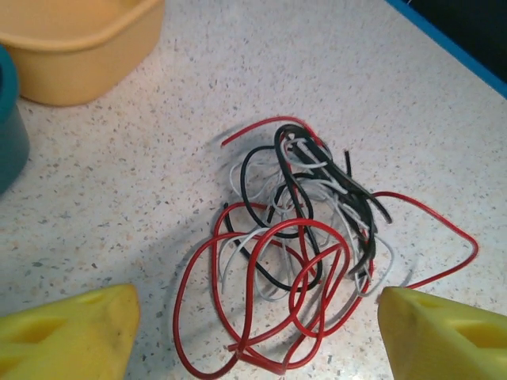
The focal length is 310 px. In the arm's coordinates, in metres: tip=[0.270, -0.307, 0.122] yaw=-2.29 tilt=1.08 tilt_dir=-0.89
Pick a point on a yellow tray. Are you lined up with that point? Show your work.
Yellow tray: at (73, 47)
Where the gripper would land, going straight down: (202, 343)
Error right in the image ≈ -0.100 m
Error up in the image ≈ 0.138 m
Image right, in the arm's axes = (cos(yaw), sin(yaw)) = (cos(-2.29), sin(-2.29)) = (-0.659, -0.752)
Image up, in the arm's axes = (-sin(yaw), cos(yaw)) = (0.752, -0.659)
Move = error right × image right + error up × image up = -0.100 × (-0.659, -0.752) + 0.138 × (0.752, -0.659) = (0.170, -0.016) m
Target = tip + move = (0.270, -0.307) + (0.170, -0.016) = (0.440, -0.323) m
Distance to move = √(0.170² + (-0.016)²) = 0.171 m
Lined up (within 0.02 m)? 0.171 ≥ 0.02, so no
